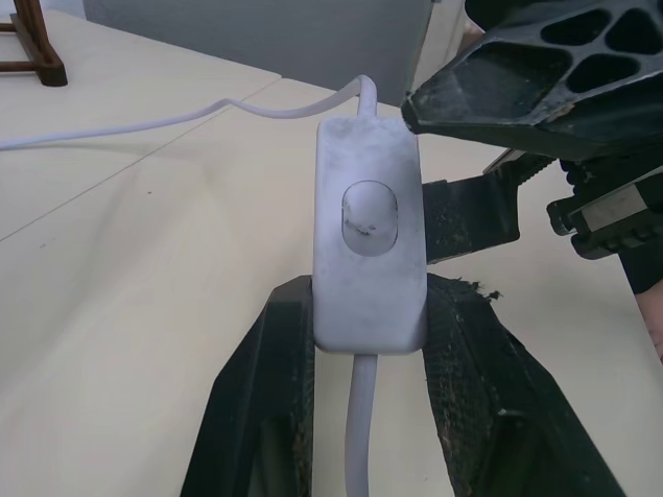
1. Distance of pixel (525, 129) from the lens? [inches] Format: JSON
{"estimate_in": 2.5}
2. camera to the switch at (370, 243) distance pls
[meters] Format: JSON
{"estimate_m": 0.089}
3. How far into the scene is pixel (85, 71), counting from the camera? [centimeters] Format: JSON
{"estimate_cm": 45.6}
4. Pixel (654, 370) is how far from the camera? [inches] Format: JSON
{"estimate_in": 9.6}
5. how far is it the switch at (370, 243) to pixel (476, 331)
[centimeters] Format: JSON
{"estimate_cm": 2.9}
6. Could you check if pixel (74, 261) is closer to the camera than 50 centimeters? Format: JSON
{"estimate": true}
